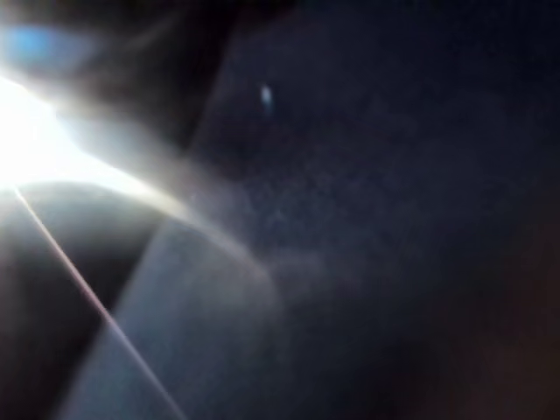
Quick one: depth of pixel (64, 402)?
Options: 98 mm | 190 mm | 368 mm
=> 98 mm
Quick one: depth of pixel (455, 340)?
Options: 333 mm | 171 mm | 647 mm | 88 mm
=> 88 mm
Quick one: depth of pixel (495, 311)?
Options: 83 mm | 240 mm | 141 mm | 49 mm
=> 83 mm
